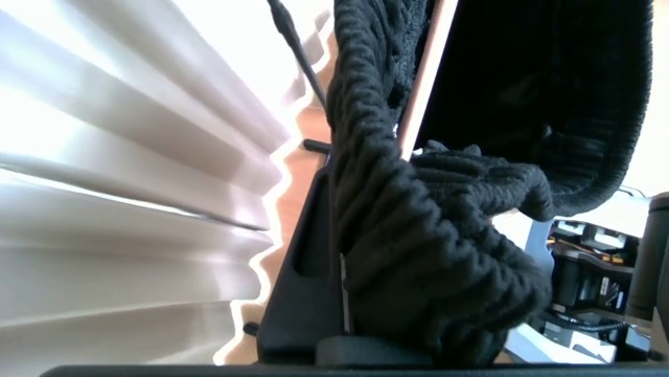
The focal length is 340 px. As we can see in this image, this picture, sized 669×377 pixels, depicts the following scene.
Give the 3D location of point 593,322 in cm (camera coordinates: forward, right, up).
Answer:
(83.7, 64.7, -32.3)

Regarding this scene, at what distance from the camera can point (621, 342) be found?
82.5 cm

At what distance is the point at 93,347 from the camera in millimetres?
676

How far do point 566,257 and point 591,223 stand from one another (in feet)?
0.358

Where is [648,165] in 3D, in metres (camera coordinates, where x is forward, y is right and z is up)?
(1.121, 1.049, 0.084)

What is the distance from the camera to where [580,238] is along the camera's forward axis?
0.939 m

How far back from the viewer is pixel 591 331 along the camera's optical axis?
0.855 m

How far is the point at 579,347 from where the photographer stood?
2.810 ft

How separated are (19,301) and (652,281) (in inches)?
33.92

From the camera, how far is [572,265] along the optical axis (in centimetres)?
90.4

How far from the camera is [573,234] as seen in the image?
0.945 m

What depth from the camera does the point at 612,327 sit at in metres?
0.829

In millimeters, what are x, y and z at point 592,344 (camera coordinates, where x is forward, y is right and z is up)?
(850, 654, -383)

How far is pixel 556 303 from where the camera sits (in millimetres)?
896
